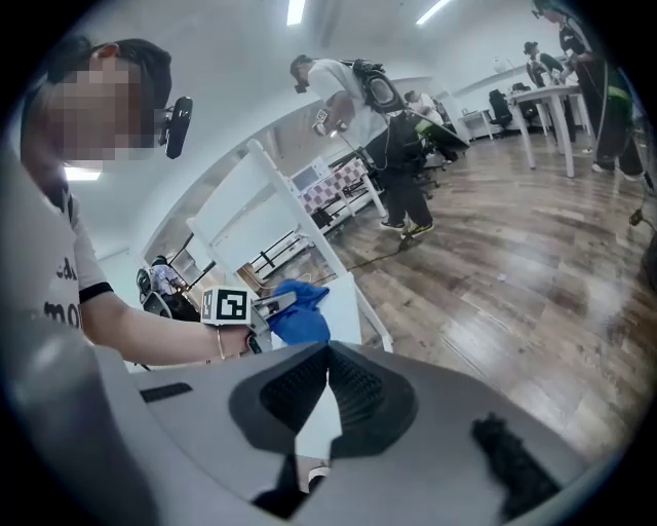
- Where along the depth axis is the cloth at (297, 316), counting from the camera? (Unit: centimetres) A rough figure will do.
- approximately 33 cm
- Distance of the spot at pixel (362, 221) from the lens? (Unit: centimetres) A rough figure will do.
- approximately 218 cm
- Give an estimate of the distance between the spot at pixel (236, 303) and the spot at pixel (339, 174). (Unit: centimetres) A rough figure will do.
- approximately 168 cm
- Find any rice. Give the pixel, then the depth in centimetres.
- rice not visible
